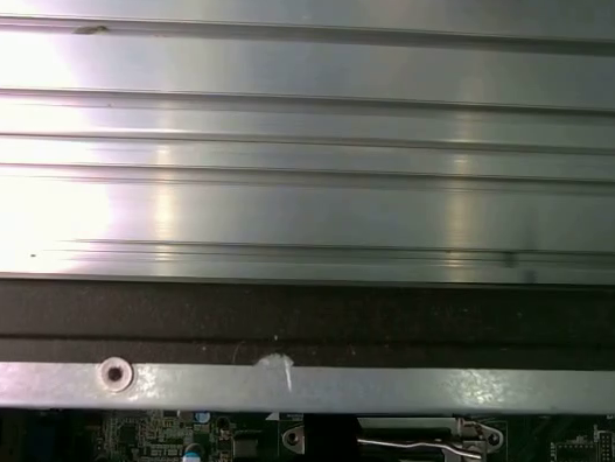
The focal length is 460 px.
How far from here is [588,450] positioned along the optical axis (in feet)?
0.720

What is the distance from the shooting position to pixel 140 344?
0.220 feet

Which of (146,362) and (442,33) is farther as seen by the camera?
(442,33)

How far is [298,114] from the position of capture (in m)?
0.254

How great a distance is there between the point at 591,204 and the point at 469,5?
0.126m

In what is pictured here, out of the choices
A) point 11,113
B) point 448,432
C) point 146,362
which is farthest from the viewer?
point 11,113

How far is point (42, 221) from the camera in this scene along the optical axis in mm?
240

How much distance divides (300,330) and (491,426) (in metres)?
0.189

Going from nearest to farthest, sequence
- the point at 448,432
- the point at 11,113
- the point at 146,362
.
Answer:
the point at 146,362 → the point at 448,432 → the point at 11,113

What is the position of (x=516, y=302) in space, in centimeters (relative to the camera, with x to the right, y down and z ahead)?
(3.1, 1.1, 7.0)

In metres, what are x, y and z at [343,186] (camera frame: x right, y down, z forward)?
(0.020, -0.024, 0.255)

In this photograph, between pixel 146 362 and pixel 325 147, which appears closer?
pixel 146 362

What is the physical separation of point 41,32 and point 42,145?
2.35 inches

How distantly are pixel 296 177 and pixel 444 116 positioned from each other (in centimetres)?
8.6

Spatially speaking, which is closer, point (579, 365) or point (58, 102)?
point (579, 365)

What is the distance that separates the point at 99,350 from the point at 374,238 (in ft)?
0.660

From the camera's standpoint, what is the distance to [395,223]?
10.03 inches

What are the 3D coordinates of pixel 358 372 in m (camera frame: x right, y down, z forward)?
(0.008, 0.021, 0.068)

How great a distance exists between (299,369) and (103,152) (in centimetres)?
21.9

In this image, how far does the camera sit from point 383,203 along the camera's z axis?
0.255 meters

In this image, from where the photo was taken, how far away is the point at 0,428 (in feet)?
0.566

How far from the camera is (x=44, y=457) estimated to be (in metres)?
0.195

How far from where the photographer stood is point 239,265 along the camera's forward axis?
9.82 inches
